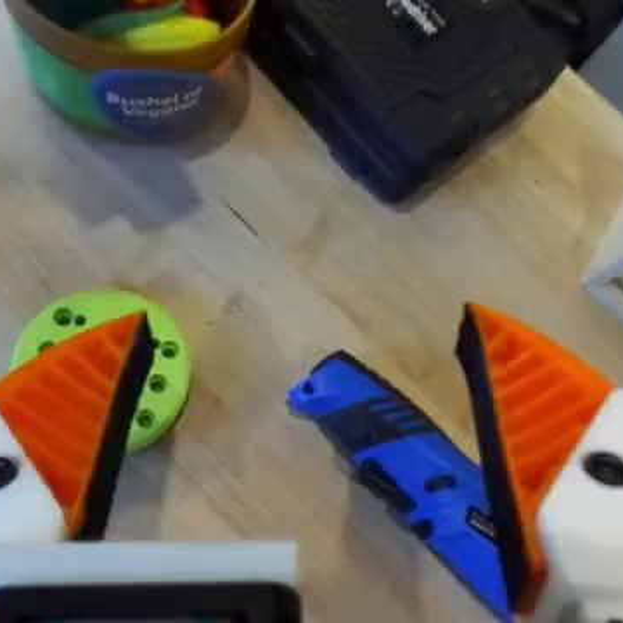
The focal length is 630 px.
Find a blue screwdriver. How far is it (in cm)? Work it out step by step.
Pixel: (407, 471)
Endpoints: (393, 513), (457, 447)
Apparent span = sqrt((457 - 393)**2 + (513 - 447)**2) = 92 px
True span ~ 4.9 cm
Distance from the camera = focal length * true span / apparent span = 630 * 4.9 / 92 = 33.6 cm
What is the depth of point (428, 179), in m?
0.40
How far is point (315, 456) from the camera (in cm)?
35.6
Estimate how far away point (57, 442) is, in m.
0.16
